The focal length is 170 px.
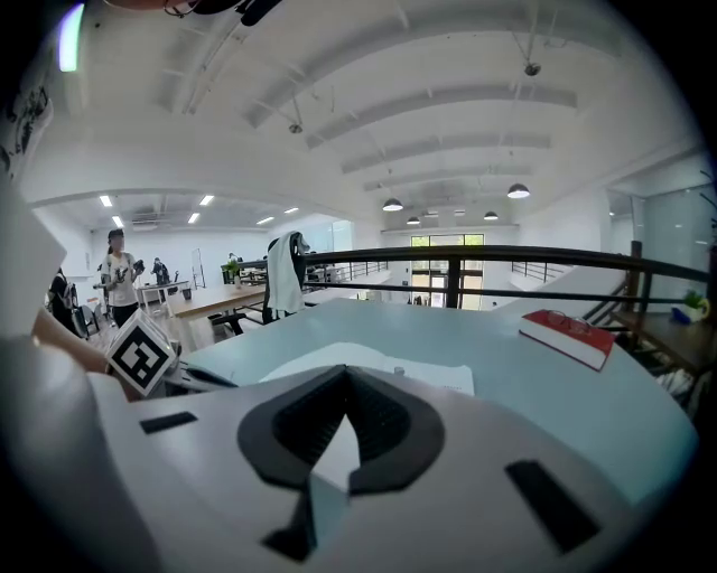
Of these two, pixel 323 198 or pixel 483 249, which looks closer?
pixel 483 249

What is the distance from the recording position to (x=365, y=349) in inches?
16.18

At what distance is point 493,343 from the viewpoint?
0.365 meters

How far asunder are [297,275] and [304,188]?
3235mm

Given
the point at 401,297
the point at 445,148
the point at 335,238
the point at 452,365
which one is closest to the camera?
the point at 452,365

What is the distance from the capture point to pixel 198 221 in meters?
4.083

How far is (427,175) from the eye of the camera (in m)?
4.147

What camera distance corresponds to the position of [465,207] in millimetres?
4958

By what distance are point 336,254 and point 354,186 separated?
4.616 metres

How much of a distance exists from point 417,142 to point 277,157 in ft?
10.199

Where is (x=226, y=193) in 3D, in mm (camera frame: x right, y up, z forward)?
(-1966, 1436, 2113)

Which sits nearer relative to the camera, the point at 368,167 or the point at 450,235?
the point at 368,167

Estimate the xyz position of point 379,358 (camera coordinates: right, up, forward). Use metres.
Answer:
(0.061, -0.169, 0.363)

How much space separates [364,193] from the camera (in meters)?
5.195

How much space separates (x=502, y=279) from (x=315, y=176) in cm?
655.5

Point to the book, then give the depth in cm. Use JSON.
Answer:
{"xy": [431, 376], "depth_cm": 28.2}

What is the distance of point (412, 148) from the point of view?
3249mm

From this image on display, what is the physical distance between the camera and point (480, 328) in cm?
45.5
